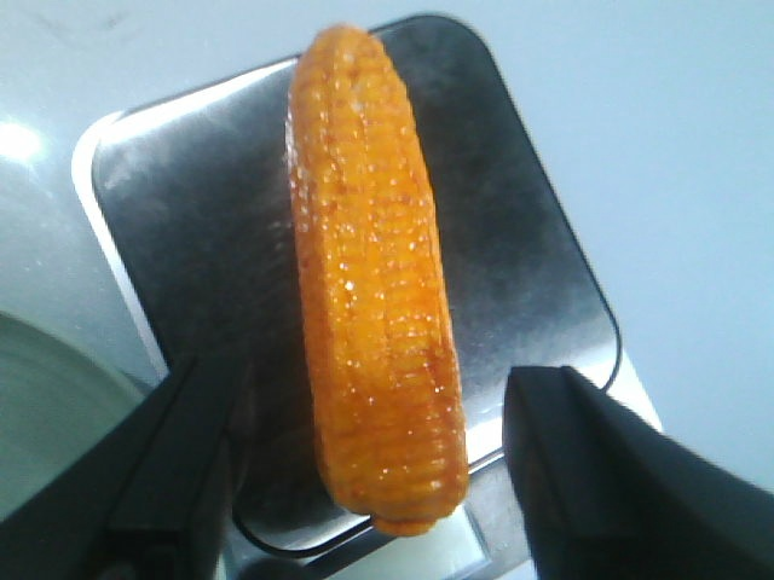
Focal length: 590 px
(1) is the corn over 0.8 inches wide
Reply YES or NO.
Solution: YES
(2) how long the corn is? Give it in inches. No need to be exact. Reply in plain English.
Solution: It's 5 inches long.
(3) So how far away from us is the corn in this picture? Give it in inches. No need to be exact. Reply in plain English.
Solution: Roughly 6 inches from the viewpoint.
